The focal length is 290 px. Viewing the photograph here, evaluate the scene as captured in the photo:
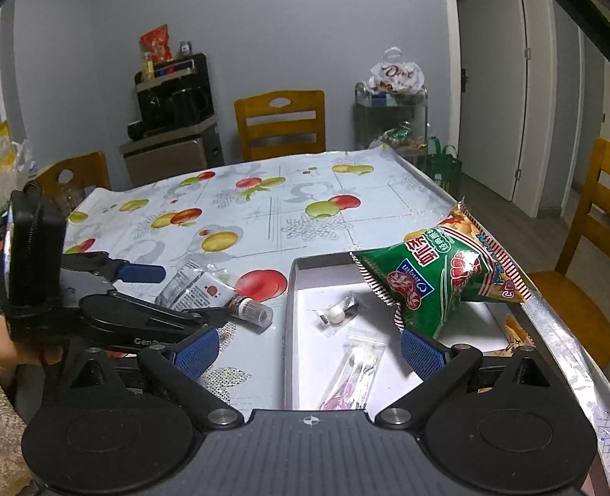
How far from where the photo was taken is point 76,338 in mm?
141

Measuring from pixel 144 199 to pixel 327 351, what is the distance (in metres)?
0.602

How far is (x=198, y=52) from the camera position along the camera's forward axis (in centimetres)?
121.2

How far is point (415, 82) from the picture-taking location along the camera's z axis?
45.04 inches

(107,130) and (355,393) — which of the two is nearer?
(355,393)

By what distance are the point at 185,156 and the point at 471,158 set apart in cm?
255.7

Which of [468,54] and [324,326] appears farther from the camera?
[468,54]

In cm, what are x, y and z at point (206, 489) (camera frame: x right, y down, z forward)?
(-1.6, 3.9, 3.4)

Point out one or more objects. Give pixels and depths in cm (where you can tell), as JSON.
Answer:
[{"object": "metal cart", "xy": [395, 119], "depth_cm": 138.6}, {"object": "green bag", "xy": [434, 280], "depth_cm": 19.9}, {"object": "snack packet", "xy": [194, 291], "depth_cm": 27.2}, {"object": "clear pink-tinted packet", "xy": [355, 374]}, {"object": "black appliance", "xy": [174, 95], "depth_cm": 119.0}, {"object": "small wrapped candy", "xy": [338, 312], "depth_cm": 25.9}]

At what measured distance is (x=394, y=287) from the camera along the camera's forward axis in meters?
0.231

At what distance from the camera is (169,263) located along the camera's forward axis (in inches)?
15.08

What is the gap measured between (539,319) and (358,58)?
1.502 meters

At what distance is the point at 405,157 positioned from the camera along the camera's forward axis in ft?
4.771

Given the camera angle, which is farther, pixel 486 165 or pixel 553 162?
pixel 486 165

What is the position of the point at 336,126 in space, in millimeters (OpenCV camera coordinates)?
(165, -654, 1488)

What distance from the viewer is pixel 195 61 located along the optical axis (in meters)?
1.188

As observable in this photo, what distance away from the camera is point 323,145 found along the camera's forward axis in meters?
1.352

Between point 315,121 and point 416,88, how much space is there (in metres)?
0.512
